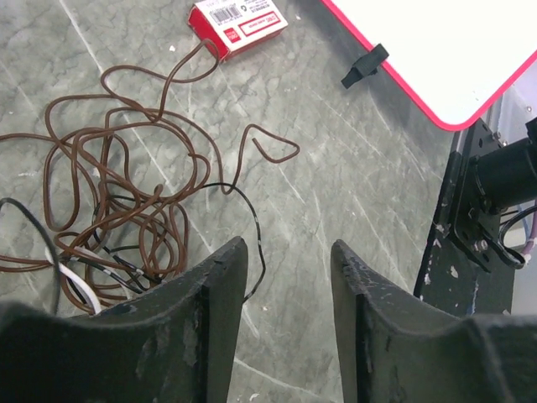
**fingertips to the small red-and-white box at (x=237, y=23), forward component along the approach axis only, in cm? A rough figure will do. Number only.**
17

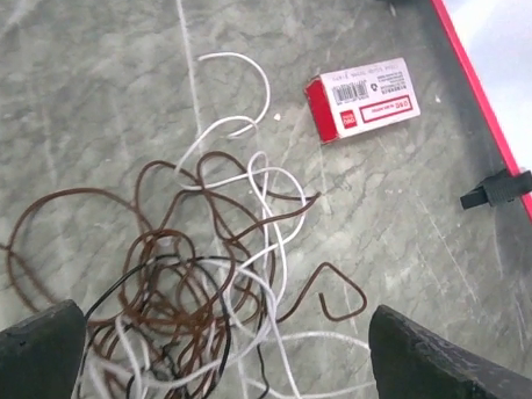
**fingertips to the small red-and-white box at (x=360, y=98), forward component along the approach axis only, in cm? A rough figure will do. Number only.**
17

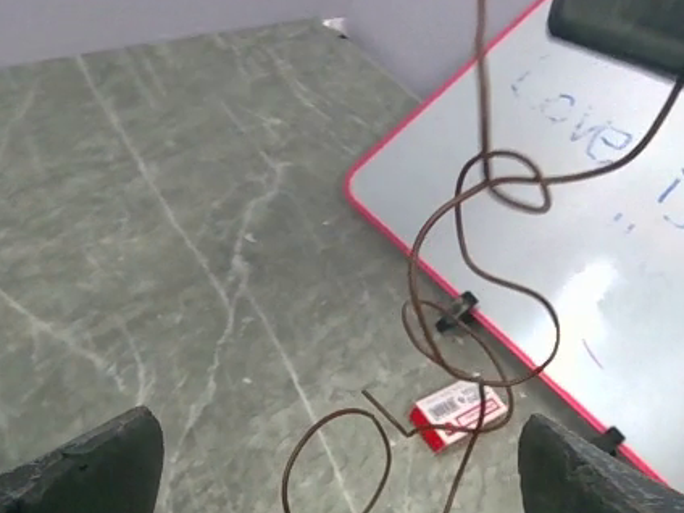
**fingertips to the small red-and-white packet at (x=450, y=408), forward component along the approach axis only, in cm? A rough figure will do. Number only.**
20

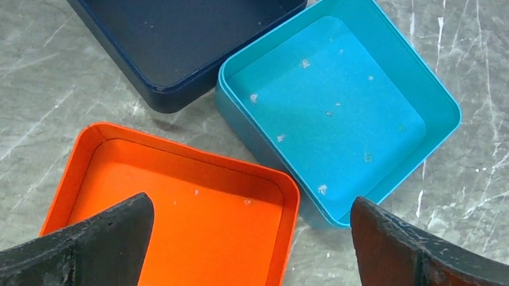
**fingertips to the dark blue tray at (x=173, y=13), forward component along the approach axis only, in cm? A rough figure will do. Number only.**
27

